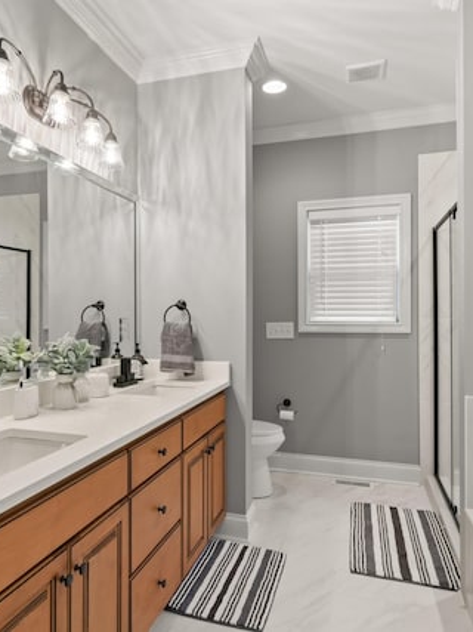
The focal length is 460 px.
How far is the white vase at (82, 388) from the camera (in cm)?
192.9
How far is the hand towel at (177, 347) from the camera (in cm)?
250.6
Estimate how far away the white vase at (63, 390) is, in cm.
182.3
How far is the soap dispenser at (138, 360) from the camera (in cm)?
255.3
